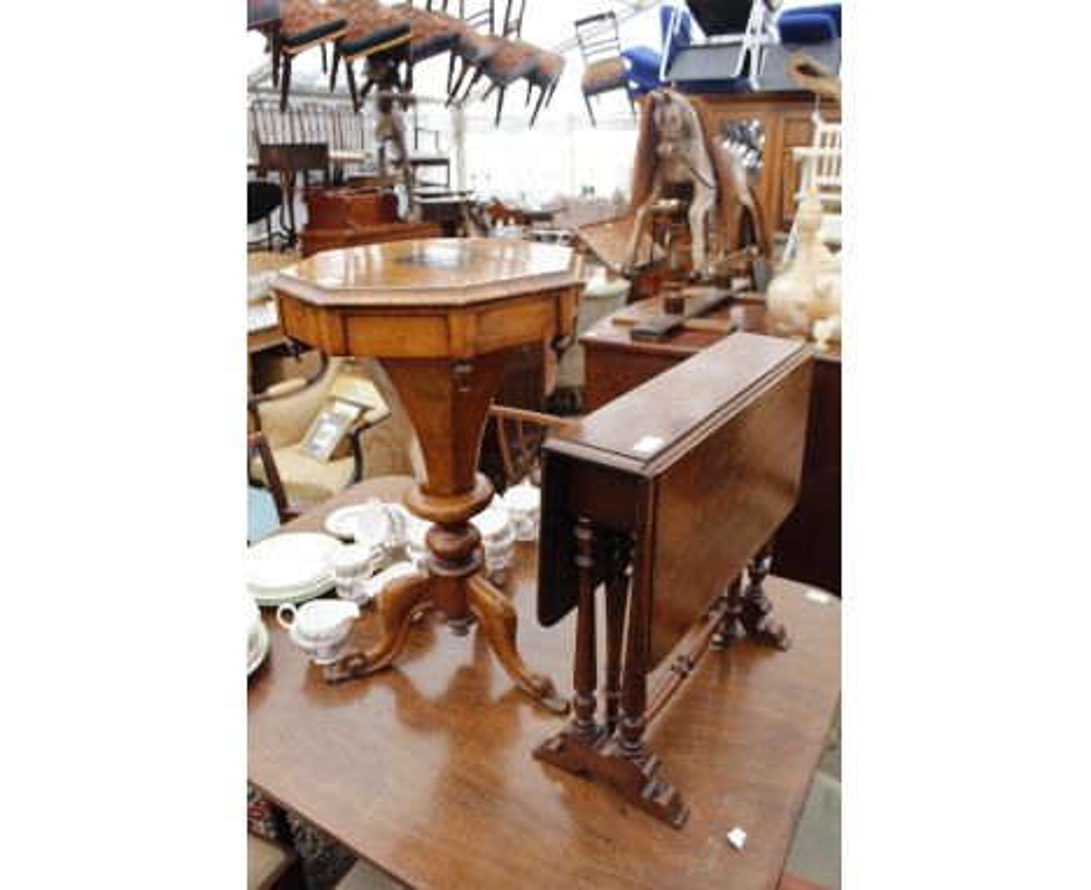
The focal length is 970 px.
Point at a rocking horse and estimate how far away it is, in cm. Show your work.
Position in the image: (698, 171)
Edge pixels: (649, 94), (730, 255)
Size in the image = sqrt((730 - 649)^2 + (255 - 94)^2) = 180 px
Physical size: about 58.3 cm
Distance = focal length * physical size / size in the image = 970 * 58.3 / 180 = 314.2 cm
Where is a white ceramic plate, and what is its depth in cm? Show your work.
Position in the image: (287, 562)
Edge pixels: (248, 576), (339, 544)
Size in the image = sqrt((339 - 248)^2 + (576 - 544)^2) = 96 px
Physical size: about 22.0 cm
Distance = focal length * physical size / size in the image = 970 * 22.0 / 96 = 222.3 cm
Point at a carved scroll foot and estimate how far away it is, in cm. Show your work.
Position in the image: (616, 772)
Edge pixels: (546, 739), (688, 811)
Size in the image = sqrt((688 - 546)^2 + (811 - 739)^2) = 159 px
Physical size: about 26.9 cm
Distance = focal length * physical size / size in the image = 970 * 26.9 / 159 = 164.1 cm
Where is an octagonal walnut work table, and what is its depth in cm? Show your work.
Position in the image: (441, 397)
Edge pixels: (427, 238), (455, 630)
Size in the image = sqrt((455 - 427)^2 + (630 - 238)^2) = 393 px
Physical size: about 66.5 cm
Distance = focal length * physical size / size in the image = 970 * 66.5 / 393 = 164.1 cm
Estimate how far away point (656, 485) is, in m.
1.445
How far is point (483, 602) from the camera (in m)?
1.874
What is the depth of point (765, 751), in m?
1.740
